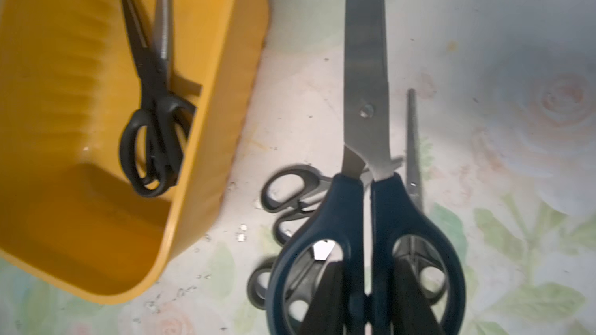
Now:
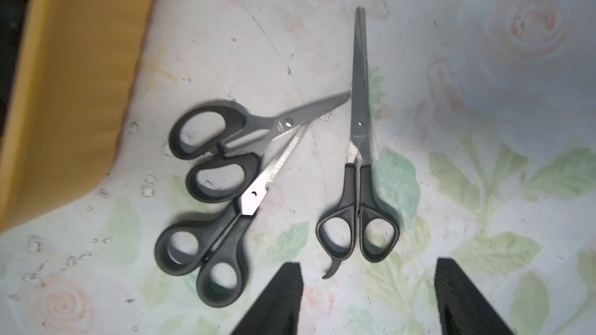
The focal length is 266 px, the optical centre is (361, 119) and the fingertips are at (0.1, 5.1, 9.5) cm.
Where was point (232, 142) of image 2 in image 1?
[308, 198]
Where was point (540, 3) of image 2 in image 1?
[567, 80]
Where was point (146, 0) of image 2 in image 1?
[246, 92]
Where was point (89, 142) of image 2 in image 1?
[207, 203]
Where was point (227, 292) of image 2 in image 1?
[302, 326]
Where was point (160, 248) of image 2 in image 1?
[251, 286]
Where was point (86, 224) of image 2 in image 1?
[193, 263]
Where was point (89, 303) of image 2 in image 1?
[192, 329]
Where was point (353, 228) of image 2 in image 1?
[409, 274]
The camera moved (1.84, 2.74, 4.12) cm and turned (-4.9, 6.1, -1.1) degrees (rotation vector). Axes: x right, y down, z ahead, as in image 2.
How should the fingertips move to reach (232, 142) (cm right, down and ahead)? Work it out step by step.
In image 1: (308, 198)
Lens distortion: small
Without the rotation = (308, 198) rotated by (4.9, -6.1, 1.1) degrees = (278, 174)
Parallax in x = 278 − 232 = 46 px
Pixels from centre = 278 − 361 = -83 px
Depth = (focal length × move right − pixels from centre × move ahead) / parallax = (266 × 1.84 − (-83) × 4.12) / 46 = (489.44 − (-341.96)) / 46 = 831.4 / 46 = 18.1 cm
Right of the camera ≈ -8.8 cm
Down from the camera ≈ 1.4 cm
Offset = (right, down, depth) − fingertips = (-8.8, 1.4, 18.1) − (0.1, 5.1, 9.5) = (-8.9, -3.7, 8.6) cm
Would the fingertips close on that exact spot? no
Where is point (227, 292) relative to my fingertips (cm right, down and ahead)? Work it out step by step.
In image 1: (302, 326)
Lens distortion: small
Without the rotation = (302, 326) rotated by (4.9, -6.1, 1.1) degrees = (272, 296)
Parallax in x = 272 − 227 = 45 px
Pixels from centre = 272 − 361 = -89 px
Depth = (focal length × move right − pixels from centre × move ahead) / parallax = (266 × 1.84 − (-89) × 4.12) / 45 = (489.44 − (-366.68)) / 45 = 856.12 / 45 = 19.0 cm
Right of the camera ≈ -9.6 cm
Down from the camera ≈ 11.5 cm
Offset = (right, down, depth) − fingertips = (-9.6, 11.5, 19.0) − (0.1, 5.1, 9.5) = (-9.7, 6.4, 9.5) cm
Would the fingertips close on that exact spot? no
